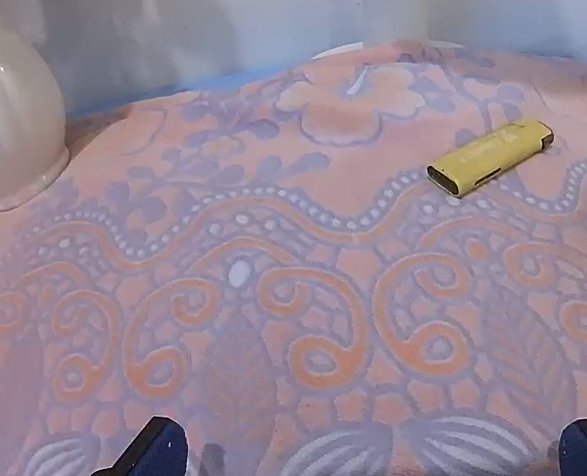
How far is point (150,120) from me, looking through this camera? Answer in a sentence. That's 29.9 centimetres.
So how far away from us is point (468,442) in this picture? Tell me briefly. 11.4 centimetres.
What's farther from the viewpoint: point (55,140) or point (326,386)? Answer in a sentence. Point (55,140) sits farther back.
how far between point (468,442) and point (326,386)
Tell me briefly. Just about 4.8 centimetres.
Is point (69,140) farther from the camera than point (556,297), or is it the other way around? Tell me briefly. Probably point (69,140).
